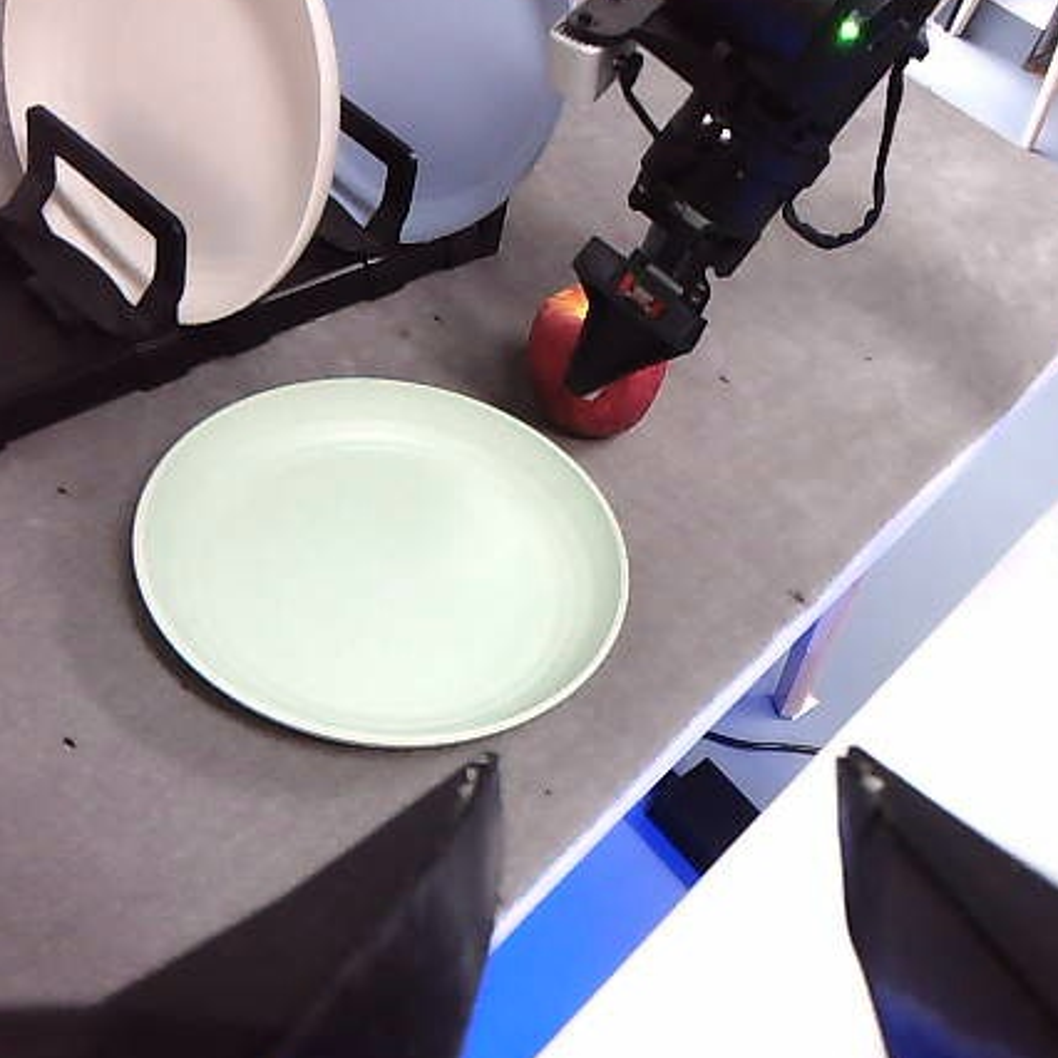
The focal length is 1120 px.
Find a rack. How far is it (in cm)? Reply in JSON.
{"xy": [48, 348], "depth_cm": 51.0}
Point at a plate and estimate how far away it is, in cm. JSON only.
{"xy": [373, 560], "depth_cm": 49.0}
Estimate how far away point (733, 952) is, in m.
0.44
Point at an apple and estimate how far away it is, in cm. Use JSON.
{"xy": [599, 415], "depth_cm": 56.4}
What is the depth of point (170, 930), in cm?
37.3
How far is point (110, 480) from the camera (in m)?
0.48
